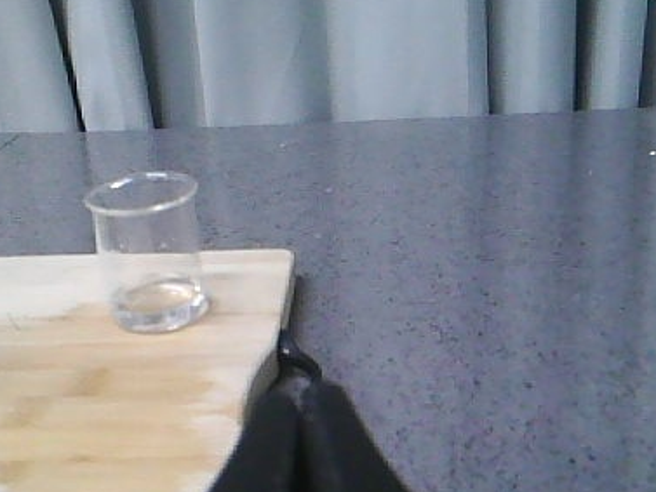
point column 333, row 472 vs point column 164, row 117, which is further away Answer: Point column 164, row 117.
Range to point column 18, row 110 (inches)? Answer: 29.6 inches.
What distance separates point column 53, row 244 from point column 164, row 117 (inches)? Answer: 10.7 inches.
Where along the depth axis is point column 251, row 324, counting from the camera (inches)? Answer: 14.8 inches.
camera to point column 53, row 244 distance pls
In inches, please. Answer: 20.5 inches.
